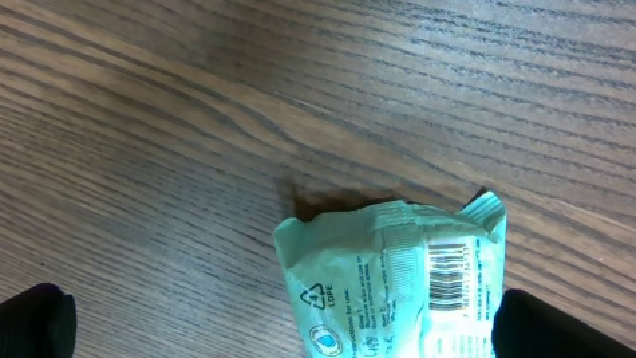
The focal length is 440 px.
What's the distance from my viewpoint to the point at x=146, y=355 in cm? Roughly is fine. 20 centimeters
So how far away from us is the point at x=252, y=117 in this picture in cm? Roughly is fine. 16 centimeters
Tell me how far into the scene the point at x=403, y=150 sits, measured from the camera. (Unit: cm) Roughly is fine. 16 centimeters
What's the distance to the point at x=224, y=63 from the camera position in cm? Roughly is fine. 15 centimeters
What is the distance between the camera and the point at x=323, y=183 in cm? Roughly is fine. 17 centimeters
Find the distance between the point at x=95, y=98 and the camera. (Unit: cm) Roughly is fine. 16 centimeters
